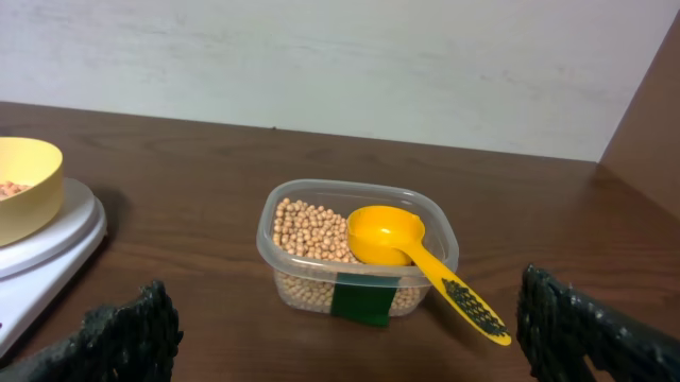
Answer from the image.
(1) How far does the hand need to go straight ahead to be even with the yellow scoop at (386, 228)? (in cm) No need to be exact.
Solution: About 18 cm along the axis.
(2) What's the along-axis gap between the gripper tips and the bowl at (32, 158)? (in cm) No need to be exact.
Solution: 22 cm or so.
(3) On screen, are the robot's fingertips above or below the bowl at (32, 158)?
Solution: In the photo, the robot's fingertips are below the bowl at (32, 158).
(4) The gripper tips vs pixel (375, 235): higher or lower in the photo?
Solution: In the photo, the gripper tips appear lower than pixel (375, 235).
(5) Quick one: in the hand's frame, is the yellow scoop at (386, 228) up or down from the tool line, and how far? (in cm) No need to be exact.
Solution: The gripper's vertical error to the yellow scoop at (386, 228), expressed in its own frame, is 8 cm down.
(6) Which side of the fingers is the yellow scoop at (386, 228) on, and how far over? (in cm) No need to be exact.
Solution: My estimate is 4 cm to the right.
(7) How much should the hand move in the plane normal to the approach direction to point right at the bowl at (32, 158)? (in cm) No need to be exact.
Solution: The sideways and vertical offset from the gripper's axis to the bowl at (32, 158) is 27 cm to the left and 3 cm down.
